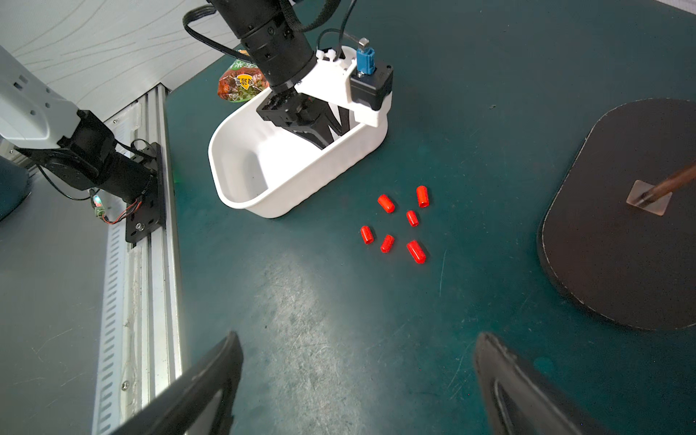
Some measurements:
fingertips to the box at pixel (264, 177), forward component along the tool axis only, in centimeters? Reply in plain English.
Counting only the direction the gripper points, the box at pixel (264, 177) is ahead of the jaw tips by 31.3 centimeters.

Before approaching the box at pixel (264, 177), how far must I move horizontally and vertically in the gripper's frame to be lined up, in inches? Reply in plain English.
In the tool frame, pointing the fingers straight at the box at pixel (264, 177) calls for a shift of 5.8 inches to the left and 1.6 inches down.

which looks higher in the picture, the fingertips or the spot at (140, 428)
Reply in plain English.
In the picture, the fingertips appear higher than the spot at (140, 428).

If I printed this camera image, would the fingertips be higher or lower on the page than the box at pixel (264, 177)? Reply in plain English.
In the camera image, the fingertips appear lower than the box at pixel (264, 177).

